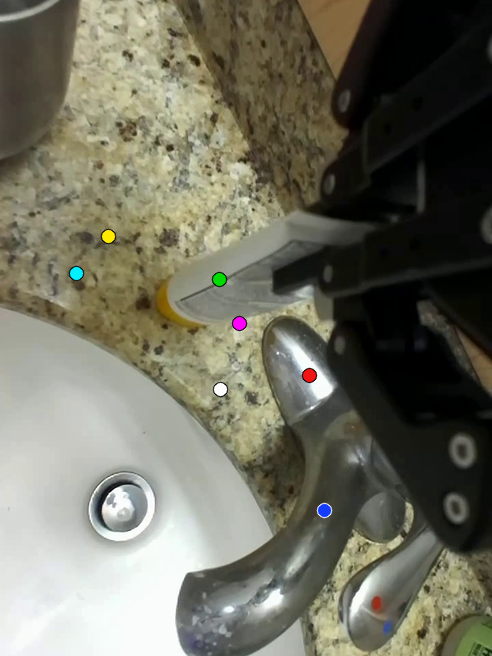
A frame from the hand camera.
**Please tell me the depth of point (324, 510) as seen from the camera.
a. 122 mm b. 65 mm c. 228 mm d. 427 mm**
c. 228 mm

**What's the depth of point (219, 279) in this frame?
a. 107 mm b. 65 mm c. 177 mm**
c. 177 mm

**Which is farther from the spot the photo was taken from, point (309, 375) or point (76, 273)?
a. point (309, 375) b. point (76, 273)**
a. point (309, 375)

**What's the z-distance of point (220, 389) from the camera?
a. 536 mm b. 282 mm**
b. 282 mm

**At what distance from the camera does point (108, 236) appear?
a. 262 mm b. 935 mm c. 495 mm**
a. 262 mm

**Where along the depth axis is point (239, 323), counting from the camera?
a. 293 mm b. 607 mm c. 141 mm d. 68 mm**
a. 293 mm

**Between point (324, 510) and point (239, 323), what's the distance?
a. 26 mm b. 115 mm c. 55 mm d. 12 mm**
b. 115 mm

